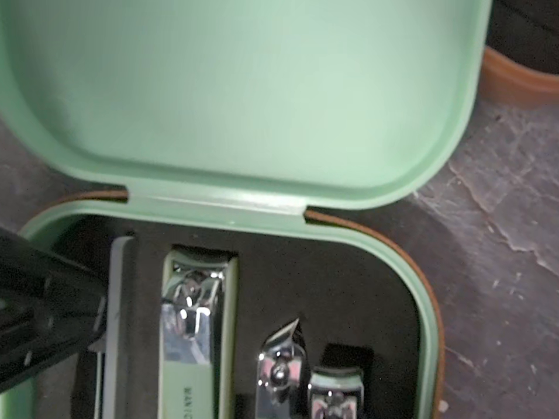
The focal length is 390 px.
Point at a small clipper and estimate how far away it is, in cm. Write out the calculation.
Pixel: (192, 305)
Endpoints: (160, 403), (216, 406)
Apparent size = sqrt((216 - 160)^2 + (406 - 403)^2) = 56 px
Actual size: about 1.5 cm
Depth = focal length * actual size / apparent size = 390 * 1.5 / 56 = 10.4 cm
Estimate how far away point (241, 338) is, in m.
0.10
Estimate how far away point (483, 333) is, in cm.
10.8
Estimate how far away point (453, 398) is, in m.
0.11
